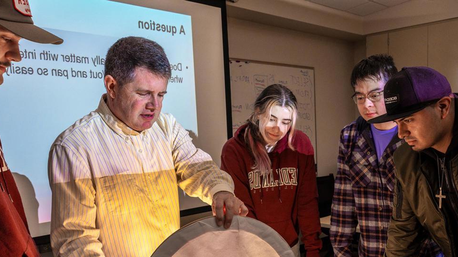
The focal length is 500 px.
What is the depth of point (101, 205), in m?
1.416
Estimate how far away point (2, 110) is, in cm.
214.0
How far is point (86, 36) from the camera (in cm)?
229.3
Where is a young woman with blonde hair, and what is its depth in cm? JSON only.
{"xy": [277, 171], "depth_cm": 208.2}
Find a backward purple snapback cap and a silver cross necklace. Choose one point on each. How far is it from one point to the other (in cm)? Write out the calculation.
Backward purple snapback cap: pixel (412, 92), depth ≈ 142.4 cm
Silver cross necklace: pixel (441, 182), depth ≈ 153.6 cm
Offset across the image ≈ 28.5 cm
Depth offset = 153.6 - 142.4 = 11.2 cm
Distance = √(offset across the image² + depth offset²) = √(28.5² + 11.2²) = 30.6 cm
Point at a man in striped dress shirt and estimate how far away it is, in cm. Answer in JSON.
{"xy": [125, 187], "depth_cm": 146.0}
